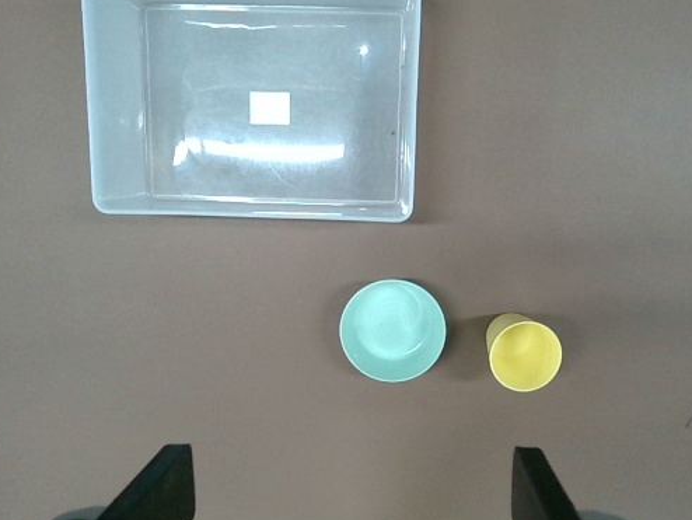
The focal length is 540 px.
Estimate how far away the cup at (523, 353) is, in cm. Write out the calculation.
Physical size ≈ 7.7 cm
Edge pixels: (489, 353), (561, 353)
Size in pixels = 561 - 489 = 72 px
Distance from the camera = focal length × physical size / size in pixels = 540 × 7.7 / 72 = 57.8 cm
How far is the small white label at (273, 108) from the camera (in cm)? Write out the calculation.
Physical size ≈ 4.5 cm
Edge pixels: (250, 108), (289, 108)
Size in pixels = 289 - 250 = 39 px
Distance from the camera = focal length × physical size / size in pixels = 540 × 4.5 / 39 = 62.3 cm
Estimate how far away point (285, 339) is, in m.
0.661
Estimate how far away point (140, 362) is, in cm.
66.8
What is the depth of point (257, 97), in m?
0.614
